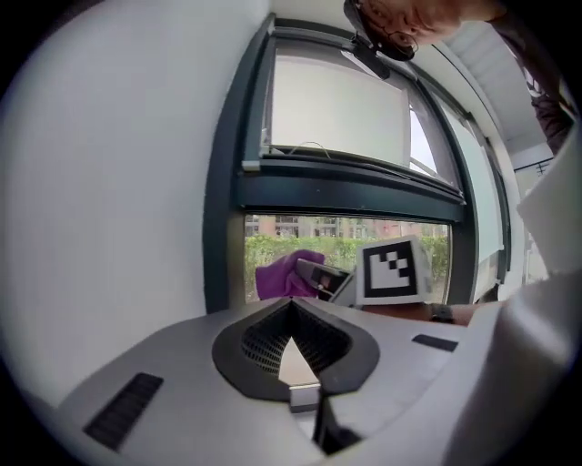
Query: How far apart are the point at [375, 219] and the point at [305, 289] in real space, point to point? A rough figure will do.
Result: 30 centimetres
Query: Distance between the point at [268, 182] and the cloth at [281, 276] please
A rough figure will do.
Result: 17 centimetres
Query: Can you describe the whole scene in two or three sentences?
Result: A wide-angle view looks past a gripper towards a dark-framed window, with greenery and buildings visible outside. A person wearing glasses and a dark cap leans in at the top right, and a hand-held device with a black-and-white square marker is near the glass. A purple cloth is held at the end of that device, and a plain white wall fills the left side.
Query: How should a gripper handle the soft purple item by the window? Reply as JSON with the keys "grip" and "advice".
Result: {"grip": "gentle pinch on a fold", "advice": "Hold the fabric securely and move it smoothly, keeping the hard jaws from knocking the glass."}
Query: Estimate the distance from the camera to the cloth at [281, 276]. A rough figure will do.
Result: 24 centimetres
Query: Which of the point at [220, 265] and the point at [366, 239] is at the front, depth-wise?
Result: The point at [220, 265]
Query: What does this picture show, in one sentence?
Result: It shows a gripper's view of a person by a dark-framed window, with a second marker-tagged device holding a purple cloth near the glass.
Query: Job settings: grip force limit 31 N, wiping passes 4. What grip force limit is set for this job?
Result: The grip force limit is 31 N.
